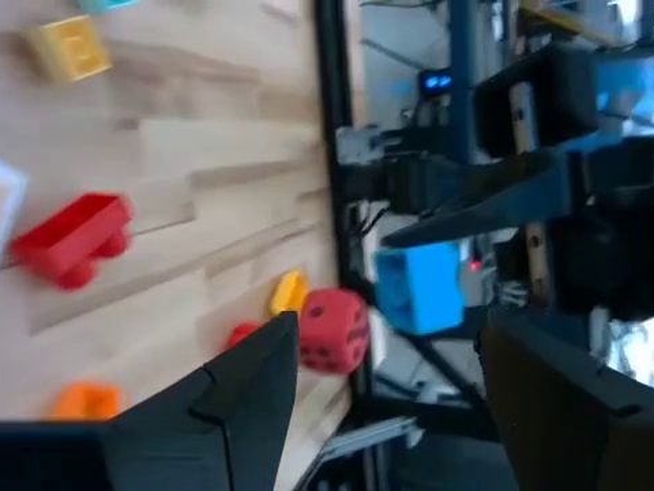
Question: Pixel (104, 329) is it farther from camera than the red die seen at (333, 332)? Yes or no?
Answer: no

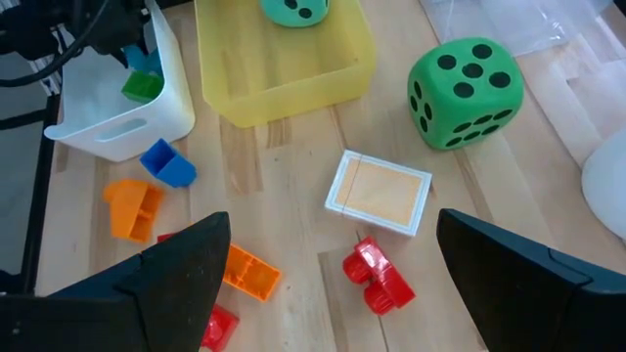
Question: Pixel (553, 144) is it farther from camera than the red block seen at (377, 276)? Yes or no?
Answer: yes

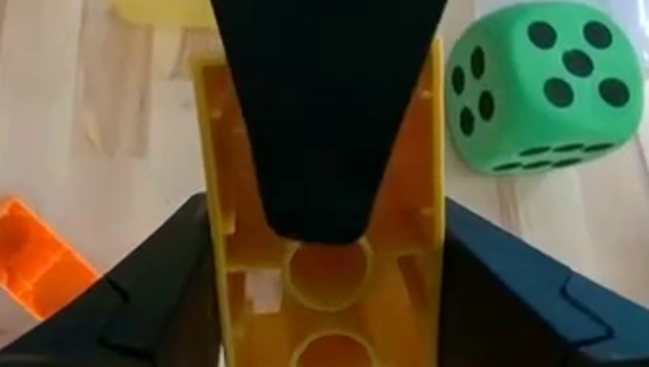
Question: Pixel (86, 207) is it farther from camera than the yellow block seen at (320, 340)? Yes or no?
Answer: yes

